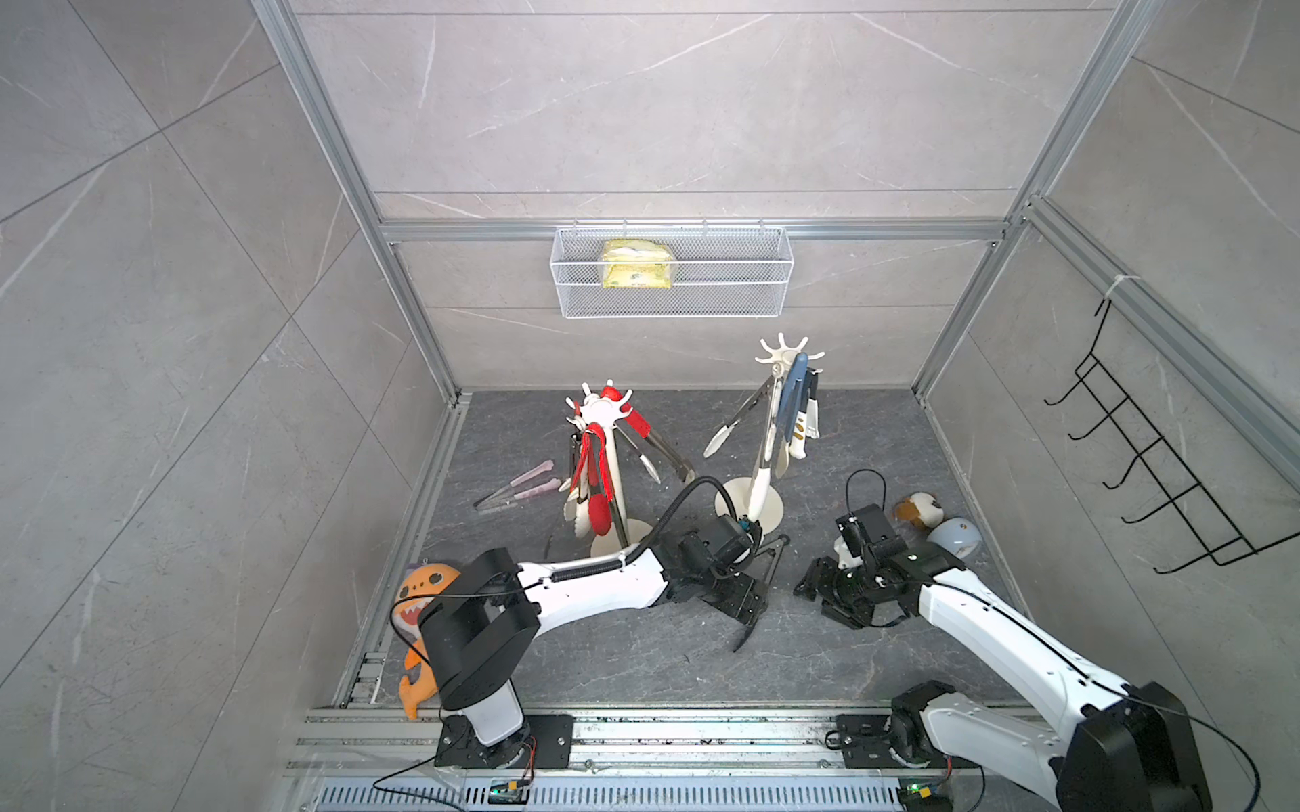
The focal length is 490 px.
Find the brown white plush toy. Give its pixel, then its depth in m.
(922, 507), 0.990 m
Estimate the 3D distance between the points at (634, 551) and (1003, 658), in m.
0.388
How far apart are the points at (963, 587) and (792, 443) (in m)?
0.325
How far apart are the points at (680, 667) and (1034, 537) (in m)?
0.703
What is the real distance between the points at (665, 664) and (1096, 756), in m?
0.565
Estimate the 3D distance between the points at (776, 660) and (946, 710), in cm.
27.2
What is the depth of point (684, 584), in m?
0.603
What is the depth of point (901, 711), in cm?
67.3
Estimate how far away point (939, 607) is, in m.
0.551
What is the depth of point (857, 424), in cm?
117.0
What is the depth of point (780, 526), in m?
0.989
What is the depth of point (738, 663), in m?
0.828
